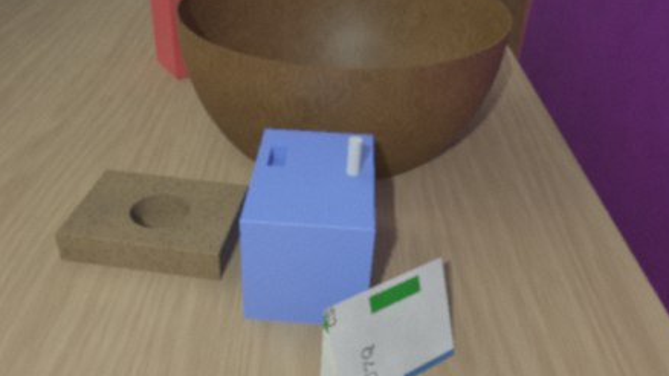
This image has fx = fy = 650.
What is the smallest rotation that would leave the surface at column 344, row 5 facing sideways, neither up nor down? About 11 deg
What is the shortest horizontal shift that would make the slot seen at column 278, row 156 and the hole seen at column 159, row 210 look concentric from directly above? About 7.0 cm
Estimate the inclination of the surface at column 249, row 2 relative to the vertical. About 8 deg
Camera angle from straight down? About 57 deg
